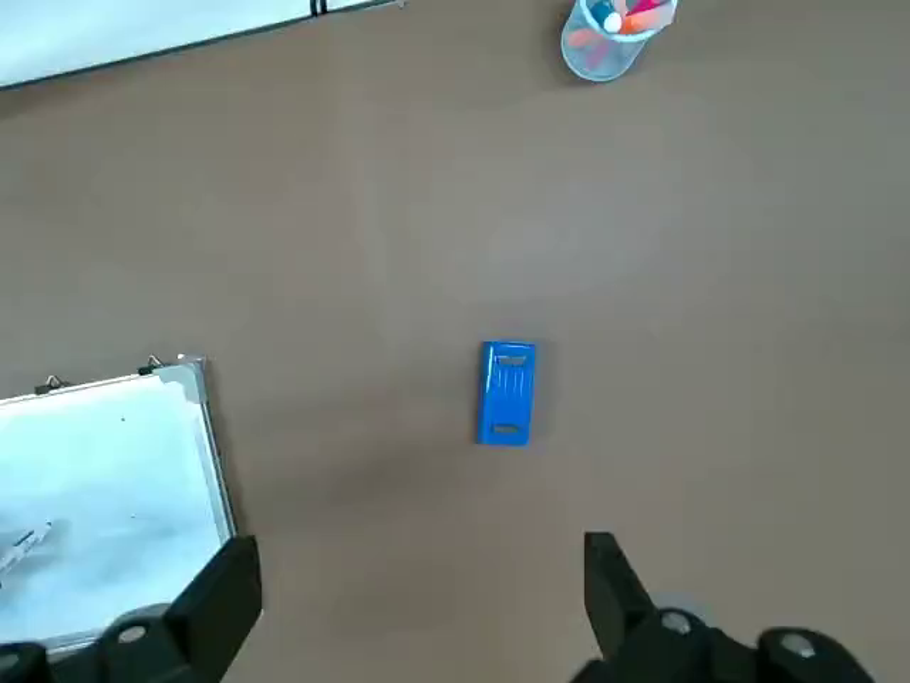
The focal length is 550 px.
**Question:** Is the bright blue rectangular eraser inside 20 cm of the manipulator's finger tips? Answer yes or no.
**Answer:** no

